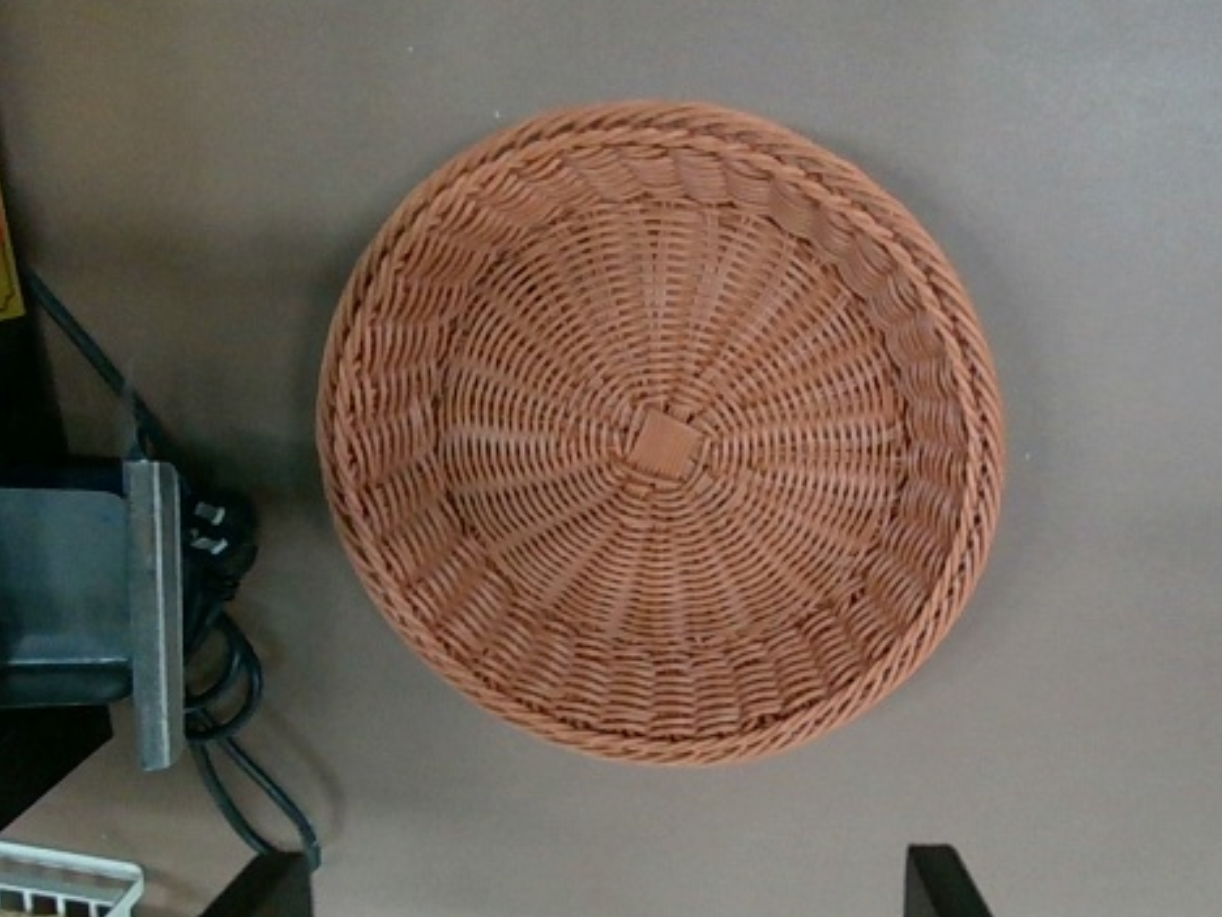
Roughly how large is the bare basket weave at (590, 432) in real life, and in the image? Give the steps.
Physical size ≈ 28.6 cm
Endpoints: (319, 432), (1001, 432)
Size in pixels = 1001 − 319 = 682 px
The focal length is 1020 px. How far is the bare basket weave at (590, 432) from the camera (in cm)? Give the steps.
Distance = focal length × physical size ÷ size in pixels = 1020 × 28.6 ÷ 682 = 42.8 cm
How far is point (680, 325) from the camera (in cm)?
44.7
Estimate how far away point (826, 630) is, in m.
0.485
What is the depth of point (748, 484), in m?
0.471
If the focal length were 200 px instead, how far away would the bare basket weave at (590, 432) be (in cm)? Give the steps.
Distance = focal length × physical size ÷ size in pixels = 200 × 28.6 ÷ 682 = 8.4 cm
